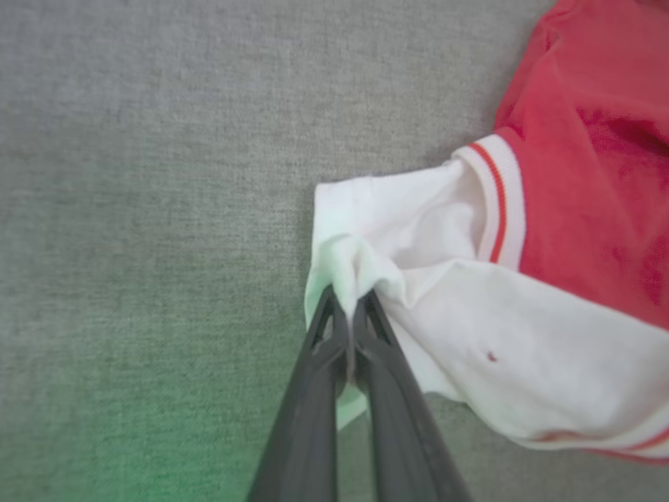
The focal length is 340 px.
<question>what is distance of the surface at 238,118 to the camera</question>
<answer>The surface at 238,118 appears at a camera distance of 10.5 centimeters.</answer>
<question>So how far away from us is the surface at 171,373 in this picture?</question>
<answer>The image puts the surface at 171,373 at a depth of 9.0 centimeters.</answer>
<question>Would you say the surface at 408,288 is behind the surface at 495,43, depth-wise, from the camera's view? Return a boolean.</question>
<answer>false</answer>
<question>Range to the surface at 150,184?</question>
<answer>From the lens, the surface at 150,184 is about 9.6 centimeters away.</answer>
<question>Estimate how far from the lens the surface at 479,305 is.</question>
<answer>The camera sees the surface at 479,305 at a depth of 10.2 centimeters.</answer>
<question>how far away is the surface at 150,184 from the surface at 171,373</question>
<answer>A straight line from the surface at 171,373 to the surface at 150,184 would be 5.2 centimeters long.</answer>
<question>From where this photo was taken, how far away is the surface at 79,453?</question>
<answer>In camera coordinates, the surface at 79,453 has a depth of 8.3 centimeters.</answer>
